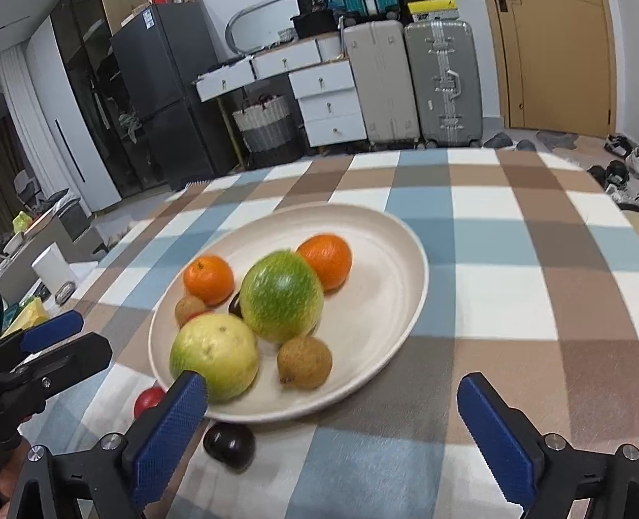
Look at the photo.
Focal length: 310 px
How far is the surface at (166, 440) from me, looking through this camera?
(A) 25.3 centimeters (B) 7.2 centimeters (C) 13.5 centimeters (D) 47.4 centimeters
(B)
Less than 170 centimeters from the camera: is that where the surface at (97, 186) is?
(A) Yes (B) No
(B)
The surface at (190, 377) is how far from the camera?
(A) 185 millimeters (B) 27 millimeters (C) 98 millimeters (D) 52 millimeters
(C)
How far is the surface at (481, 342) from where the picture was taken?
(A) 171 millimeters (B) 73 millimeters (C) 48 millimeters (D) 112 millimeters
(A)
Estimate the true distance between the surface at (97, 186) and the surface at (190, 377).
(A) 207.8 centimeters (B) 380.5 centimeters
(B)
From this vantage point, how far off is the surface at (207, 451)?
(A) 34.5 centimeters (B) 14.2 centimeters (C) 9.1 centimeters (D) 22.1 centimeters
(B)
